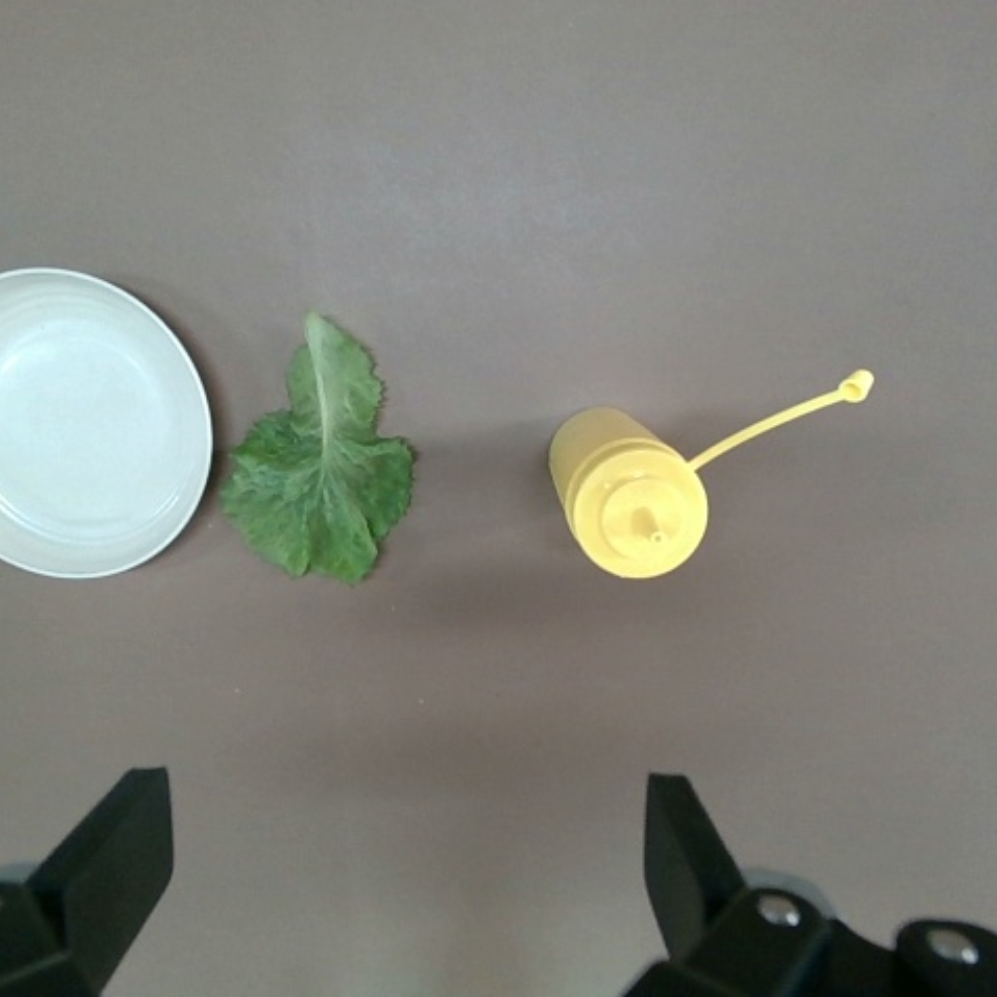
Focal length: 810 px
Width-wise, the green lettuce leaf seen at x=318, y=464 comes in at eleven centimetres.
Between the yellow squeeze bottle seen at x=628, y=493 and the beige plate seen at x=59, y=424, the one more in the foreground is the yellow squeeze bottle.
